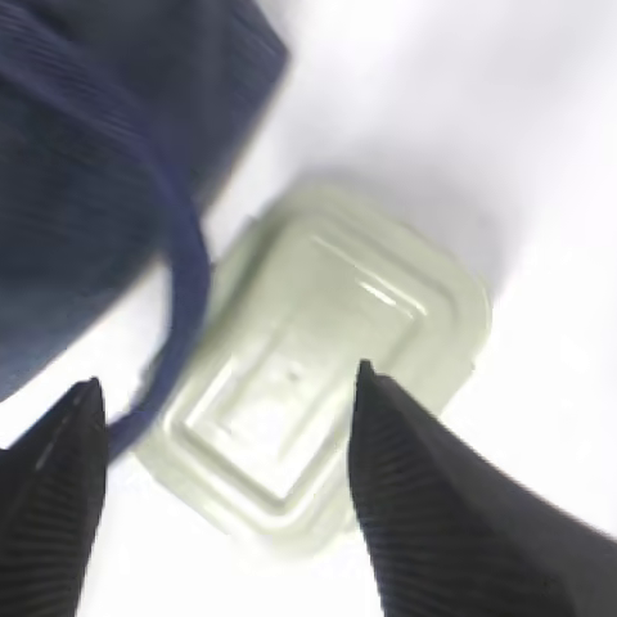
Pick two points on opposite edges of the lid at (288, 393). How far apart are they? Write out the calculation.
True span ~ 14.4 cm
Edges: (200, 513), (410, 229)
Span in the image = sqrt((410 - 200)**2 + (513 - 229)**2) = 353 px
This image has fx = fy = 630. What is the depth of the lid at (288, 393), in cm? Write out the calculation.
Distance from the camera = focal length * true span / span in the image = 630 * 14.4 / 353 = 25.7 cm
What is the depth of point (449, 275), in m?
0.238
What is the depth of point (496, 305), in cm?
29.1
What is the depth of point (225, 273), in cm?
26.2
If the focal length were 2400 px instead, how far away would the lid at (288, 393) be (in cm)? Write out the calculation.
Distance from the camera = focal length * true span / span in the image = 2400 * 14.4 / 353 = 97.9 cm
